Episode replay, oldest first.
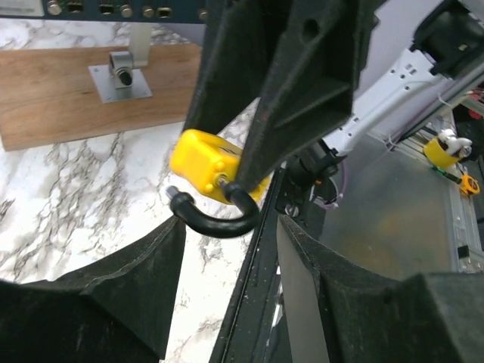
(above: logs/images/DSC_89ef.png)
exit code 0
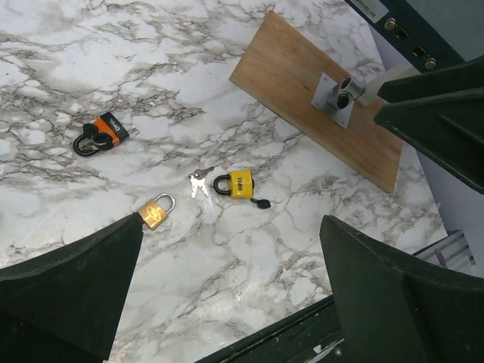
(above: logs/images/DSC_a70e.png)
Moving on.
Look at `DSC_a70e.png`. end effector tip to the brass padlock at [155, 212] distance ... 30.9 cm.
